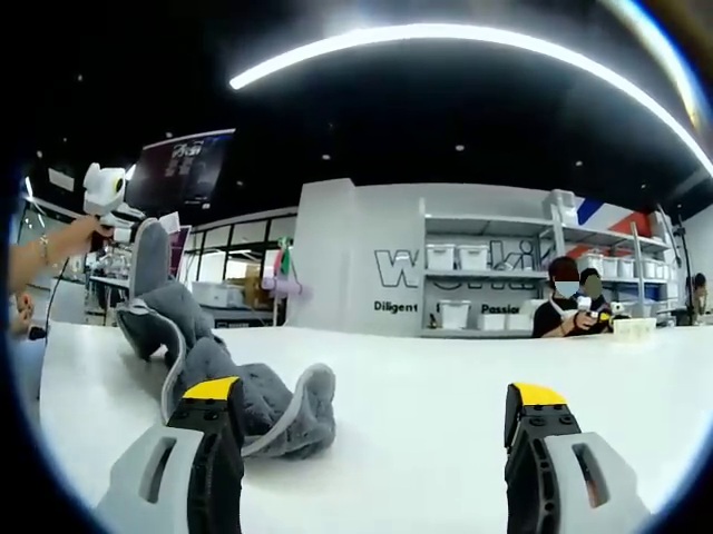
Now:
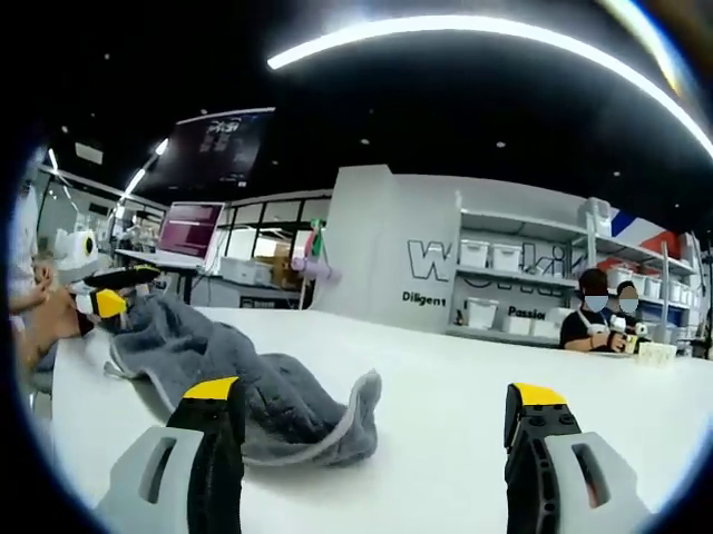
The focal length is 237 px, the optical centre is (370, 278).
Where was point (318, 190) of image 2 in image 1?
[283, 209]
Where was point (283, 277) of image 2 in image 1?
[255, 297]
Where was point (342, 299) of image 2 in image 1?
[315, 314]
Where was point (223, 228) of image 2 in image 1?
[192, 253]
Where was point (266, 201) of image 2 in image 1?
[233, 223]
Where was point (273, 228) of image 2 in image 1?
[242, 250]
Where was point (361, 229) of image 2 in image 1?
[328, 244]
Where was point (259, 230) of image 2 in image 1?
[228, 253]
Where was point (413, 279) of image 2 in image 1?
[383, 288]
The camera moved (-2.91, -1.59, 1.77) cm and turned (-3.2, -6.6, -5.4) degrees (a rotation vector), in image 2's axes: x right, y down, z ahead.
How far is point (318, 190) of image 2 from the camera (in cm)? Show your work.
Same point in image 1: (283, 209)
Lens distortion: too large to triangulate
Depth by eye: about 423.9 cm
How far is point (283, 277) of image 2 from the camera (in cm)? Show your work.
Same point in image 1: (255, 297)
Lens distortion: too large to triangulate
Depth by eye: about 297.3 cm
